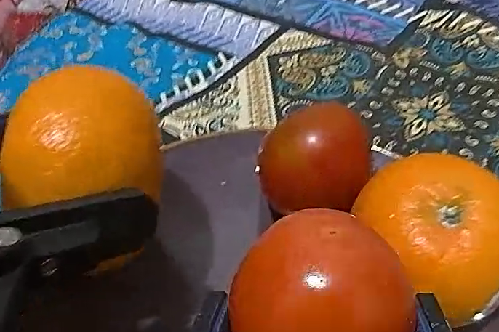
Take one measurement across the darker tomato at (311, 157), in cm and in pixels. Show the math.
Actual size ~ 4.4 cm
Edge pixels: (256, 161), (371, 154)
Size in the image = sqrt((371 - 256)**2 + (161 - 154)**2) = 115 px
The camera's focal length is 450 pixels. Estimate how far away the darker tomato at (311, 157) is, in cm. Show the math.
Depth = focal length * actual size / size in the image = 450 * 4.4 / 115 = 17.2 cm
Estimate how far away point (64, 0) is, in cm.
73.5
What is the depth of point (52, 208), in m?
0.093
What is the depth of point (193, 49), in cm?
28.4
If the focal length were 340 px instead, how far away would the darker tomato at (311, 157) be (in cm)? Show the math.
Depth = focal length * actual size / size in the image = 340 * 4.4 / 115 = 13.0 cm
